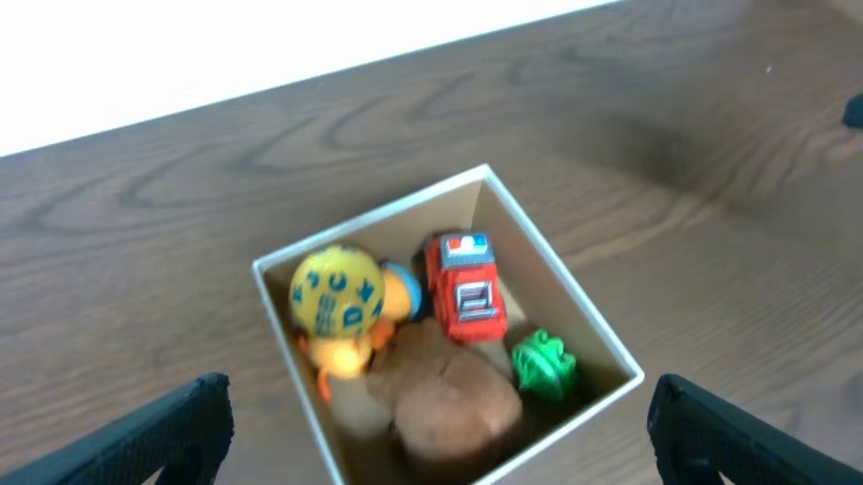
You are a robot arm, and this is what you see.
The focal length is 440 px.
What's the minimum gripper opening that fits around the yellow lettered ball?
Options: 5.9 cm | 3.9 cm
5.9 cm
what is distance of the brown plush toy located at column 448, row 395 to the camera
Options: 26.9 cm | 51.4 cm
26.9 cm
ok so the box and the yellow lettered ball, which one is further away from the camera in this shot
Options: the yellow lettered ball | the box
the box
